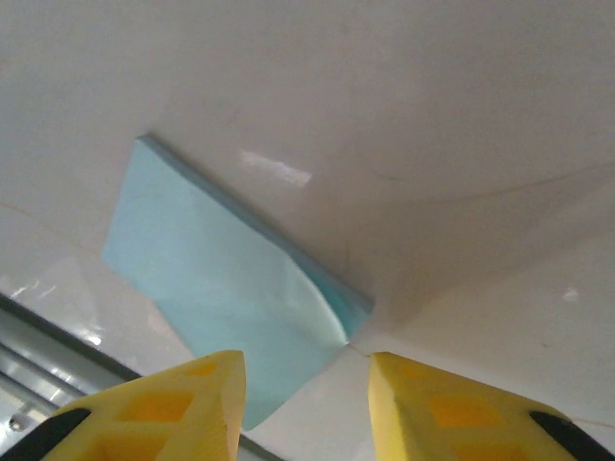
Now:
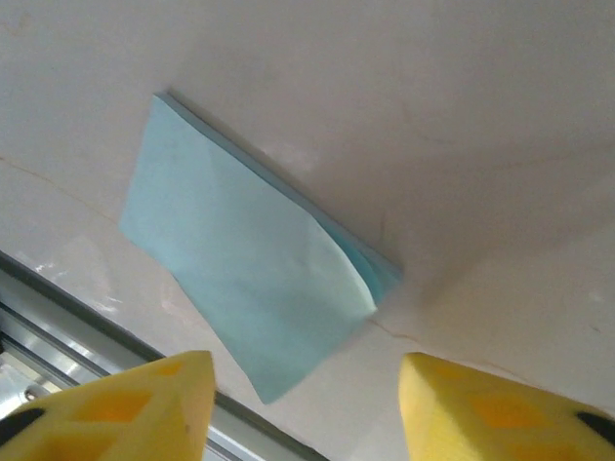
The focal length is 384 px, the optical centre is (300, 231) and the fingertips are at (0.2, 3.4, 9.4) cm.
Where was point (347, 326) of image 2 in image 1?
[322, 357]
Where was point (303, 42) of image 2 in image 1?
[271, 91]
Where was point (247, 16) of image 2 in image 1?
[220, 67]
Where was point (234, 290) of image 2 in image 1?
[215, 321]
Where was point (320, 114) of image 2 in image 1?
[290, 157]
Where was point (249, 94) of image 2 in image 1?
[226, 138]
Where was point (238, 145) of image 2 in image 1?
[218, 186]
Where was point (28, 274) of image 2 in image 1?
[6, 301]
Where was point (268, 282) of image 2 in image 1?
[248, 314]
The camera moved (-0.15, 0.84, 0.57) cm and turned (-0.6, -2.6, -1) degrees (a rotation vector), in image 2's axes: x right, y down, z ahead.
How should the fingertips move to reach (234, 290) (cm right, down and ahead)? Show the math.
In image 1: (215, 321)
Lens distortion: small
With the camera's turn undone = (215, 321) rotated by (0.6, 2.6, 1) degrees = (232, 315)
Shift in y = 315 - 290 = 25 px
Pixels from centre = 315 - 231 = 84 px
Depth = (focal length · move down - pixels from centre · move ahead) / shift = (384 · 0.84 - 84 · 0.57) / 25 = (322.56 - 47.88) / 25 = 274.68 / 25 = 11.0 cm
Right of the camera = (x - centre x) · depth / focal length = (234 - 300) · 11.0 / 384 = -1.9 cm
Down from the camera = (y - centre y) · depth / focal length = (290 - 231) · 11.0 / 384 = 1.7 cm
From the fingertips = (right, down, depth) - fingertips = (-1.9, 1.7, 11.0) - (0.2, 3.4, 9.4) = (-2.1, -1.7, 1.6) cm
Is that point where the fingertips would close? no
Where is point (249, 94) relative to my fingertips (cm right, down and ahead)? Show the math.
In image 1: (226, 138)
Lens distortion: small
With the camera's turn undone = (226, 138) rotated by (0.6, 2.6, 1) degrees = (245, 133)
Shift in y = 133 - 94 = 39 px
Pixels from centre = 133 - 231 = -98 px
Depth = (focal length · move down - pixels from centre · move ahead) / shift = (384 · 0.84 - (-98) · 0.57) / 39 = (322.56 - (-55.86)) / 39 = 378.42 / 39 = 9.7 cm
Right of the camera = (x - centre x) · depth / focal length = (249 - 300) · 9.7 / 384 = -1.3 cm
Down from the camera = (y - centre y) · depth / focal length = (94 - 231) · 9.7 / 384 = -3.5 cm
From the fingertips = (right, down, depth) - fingertips = (-1.3, -3.5, 9.7) - (0.2, 3.4, 9.4) = (-1.5, -6.9, 0.3) cm
Is that point where the fingertips would close? no
